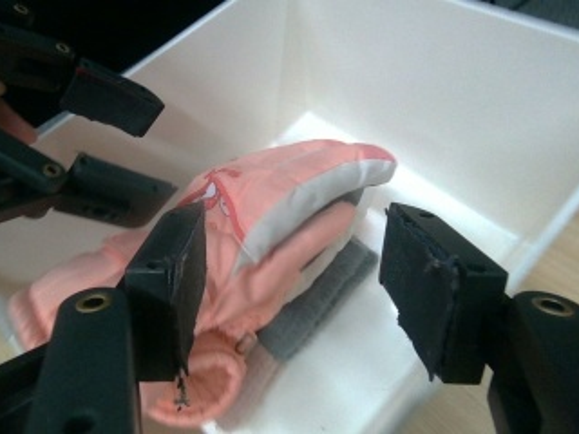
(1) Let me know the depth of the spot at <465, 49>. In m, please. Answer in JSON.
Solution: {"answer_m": 0.23}
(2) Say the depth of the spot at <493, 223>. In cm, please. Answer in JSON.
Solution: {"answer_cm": 30}
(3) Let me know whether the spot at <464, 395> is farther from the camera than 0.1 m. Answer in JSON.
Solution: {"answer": true}
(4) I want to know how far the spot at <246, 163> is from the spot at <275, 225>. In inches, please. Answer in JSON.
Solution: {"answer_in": 2}
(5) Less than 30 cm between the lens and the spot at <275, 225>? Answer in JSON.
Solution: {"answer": true}
